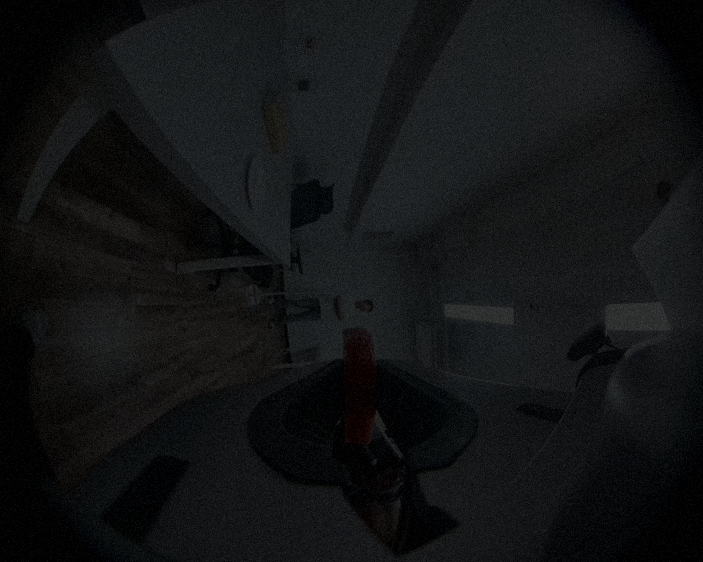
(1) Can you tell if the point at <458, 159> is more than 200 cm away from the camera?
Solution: No
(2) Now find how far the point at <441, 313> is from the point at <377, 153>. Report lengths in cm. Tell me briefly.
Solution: My estimate is 288 cm.
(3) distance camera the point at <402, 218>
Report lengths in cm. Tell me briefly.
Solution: 232 cm from the camera.
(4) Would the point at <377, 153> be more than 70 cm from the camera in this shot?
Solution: Yes
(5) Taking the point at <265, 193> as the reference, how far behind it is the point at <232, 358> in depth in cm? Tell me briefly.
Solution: 75 cm more distance.
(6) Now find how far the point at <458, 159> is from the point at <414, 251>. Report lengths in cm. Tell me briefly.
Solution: My estimate is 268 cm.
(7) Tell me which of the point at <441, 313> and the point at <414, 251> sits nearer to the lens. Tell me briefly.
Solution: I'd say the point at <441, 313>.
